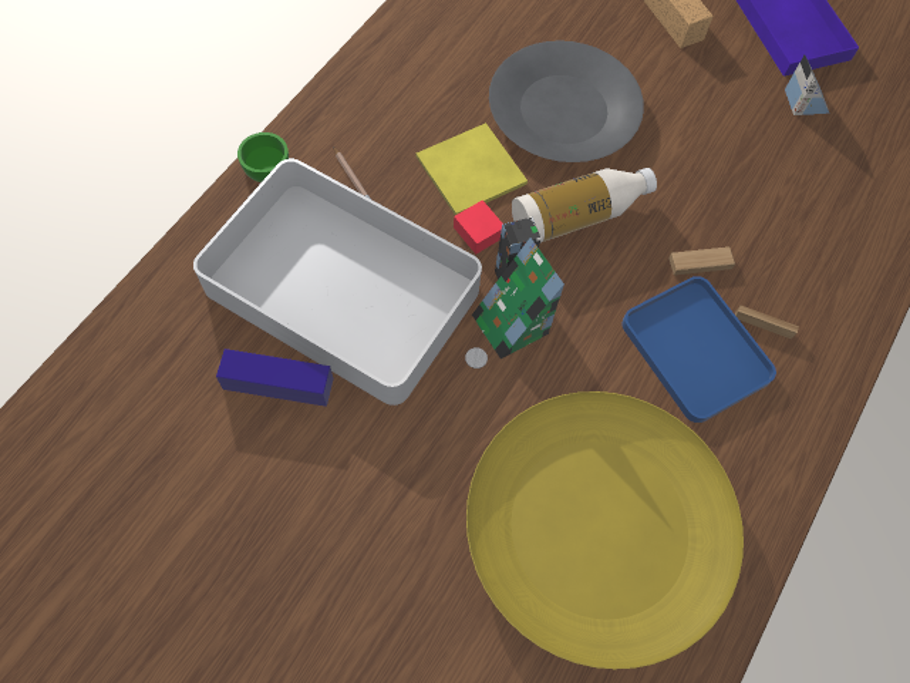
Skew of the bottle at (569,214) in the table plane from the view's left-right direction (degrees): 22
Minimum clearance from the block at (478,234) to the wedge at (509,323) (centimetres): 6.7
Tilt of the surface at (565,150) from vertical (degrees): 66
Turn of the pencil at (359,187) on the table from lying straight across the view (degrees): 60
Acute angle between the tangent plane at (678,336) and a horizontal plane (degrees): 0
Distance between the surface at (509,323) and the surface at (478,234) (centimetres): 12.9
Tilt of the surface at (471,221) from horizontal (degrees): 1
